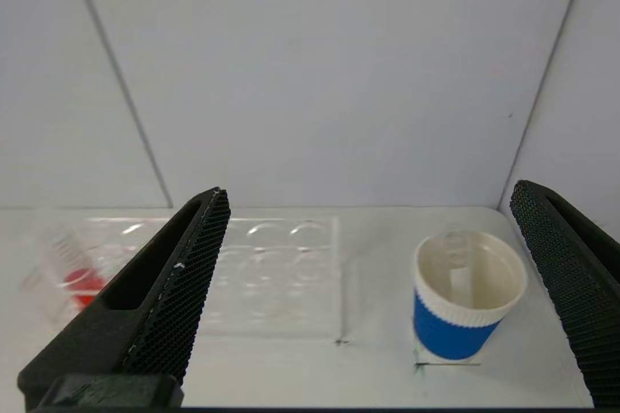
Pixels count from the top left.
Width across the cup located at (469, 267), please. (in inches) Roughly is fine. Approximately 3 in.
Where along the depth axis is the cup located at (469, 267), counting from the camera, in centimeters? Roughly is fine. 28 cm or so.
